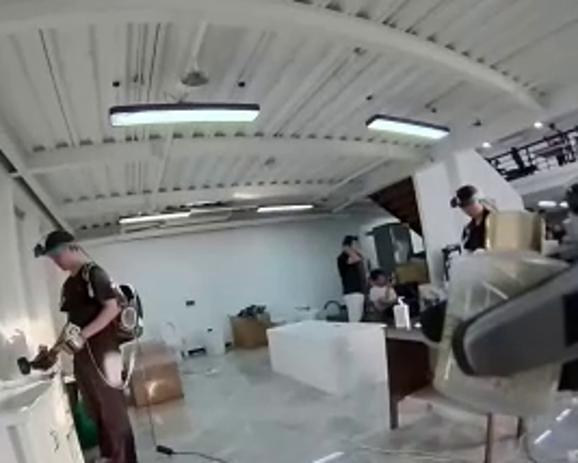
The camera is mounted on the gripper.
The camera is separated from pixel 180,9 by 68.3 inches.
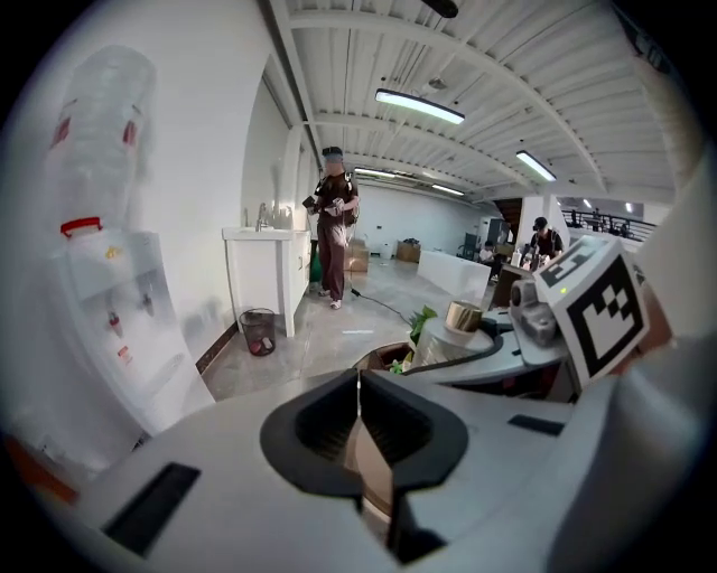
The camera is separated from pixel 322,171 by 195.8 inches.
